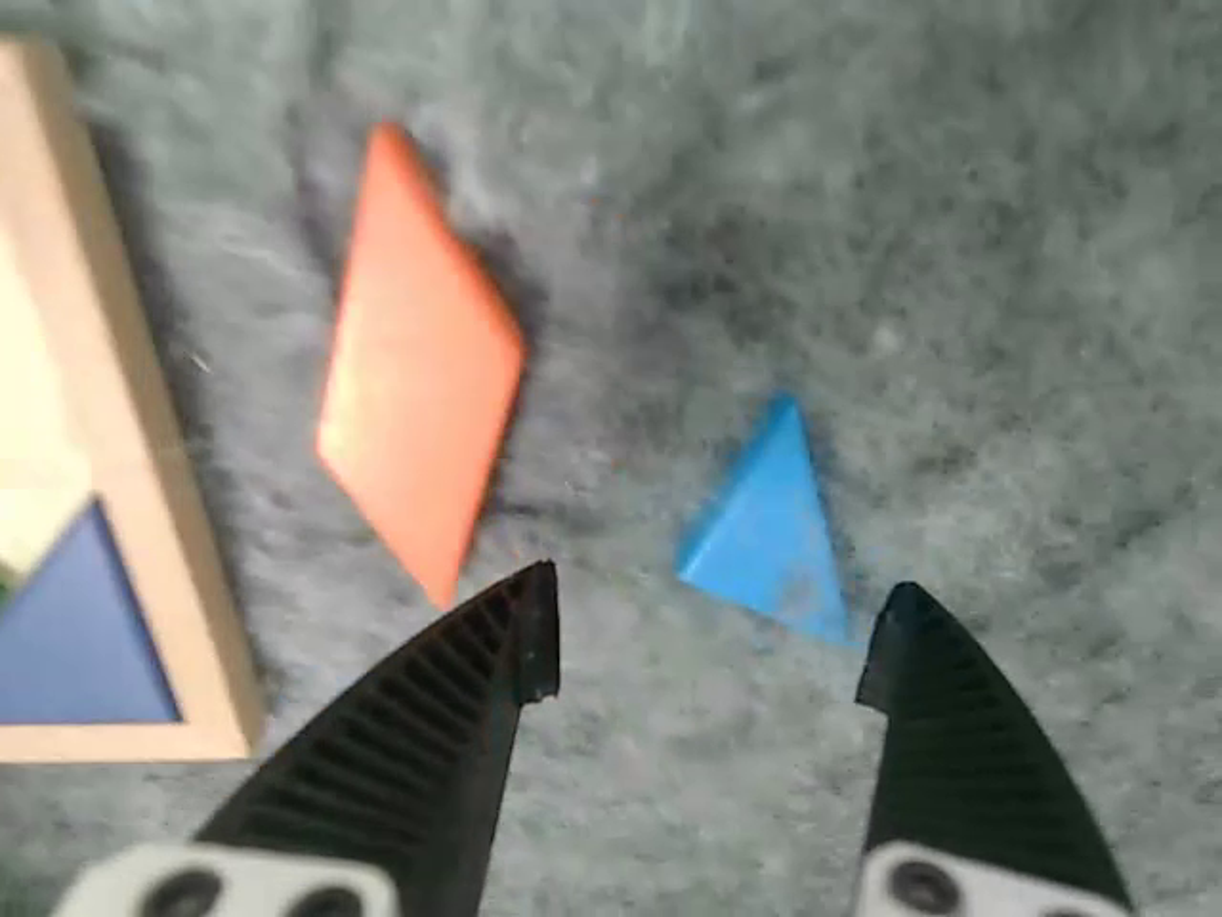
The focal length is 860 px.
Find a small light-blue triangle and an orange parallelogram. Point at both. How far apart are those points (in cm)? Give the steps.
Small light-blue triangle: pixel (768, 526), depth ≈ 13.3 cm
Orange parallelogram: pixel (417, 373), depth ≈ 12.0 cm
Gap in the image plane ≈ 5.6 cm
Depth gap = 13.3 - 12.0 = 1.3 cm
Straight-line distance = √(gap in the image plane² + depth gap²) = √(5.6² + 1.3²) = 5.7 cm
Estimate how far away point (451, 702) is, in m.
0.099
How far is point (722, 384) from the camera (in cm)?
13.0
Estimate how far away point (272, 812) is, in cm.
8.1
